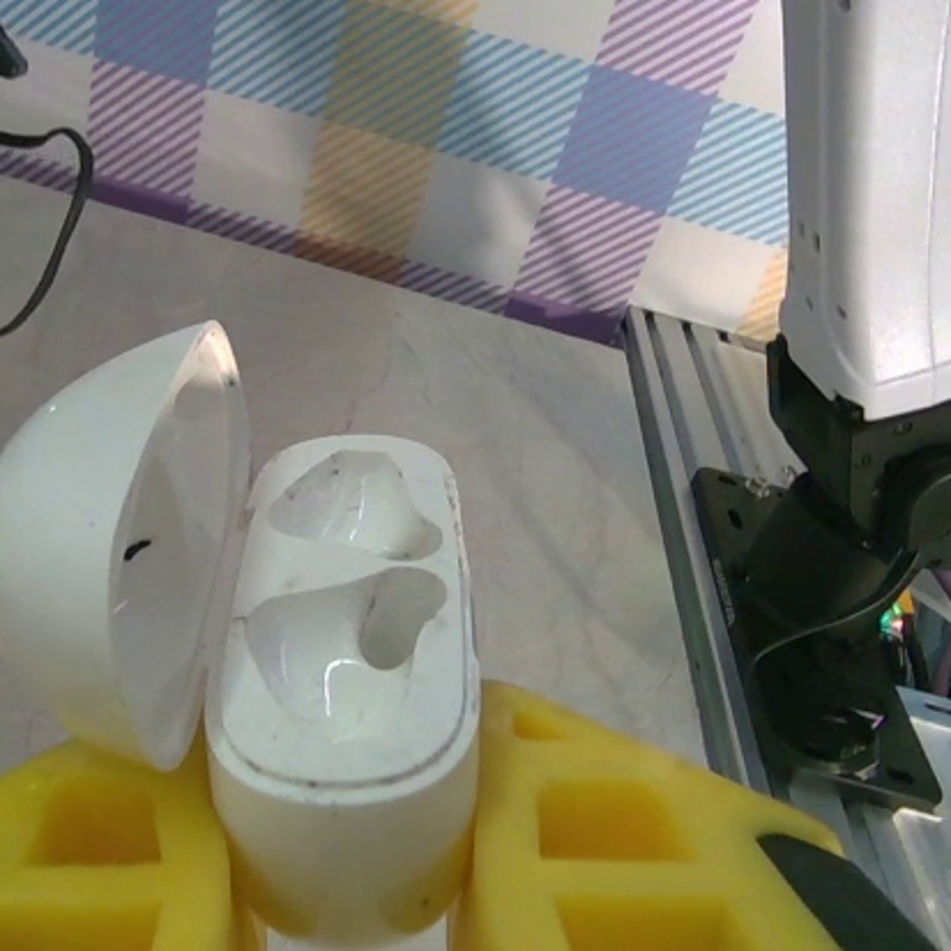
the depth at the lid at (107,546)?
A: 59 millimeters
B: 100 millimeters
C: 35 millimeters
A
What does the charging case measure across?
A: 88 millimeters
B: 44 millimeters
B
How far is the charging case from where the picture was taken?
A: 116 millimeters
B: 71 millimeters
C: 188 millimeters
B
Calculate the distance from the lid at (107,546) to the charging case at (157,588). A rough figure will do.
13 millimeters
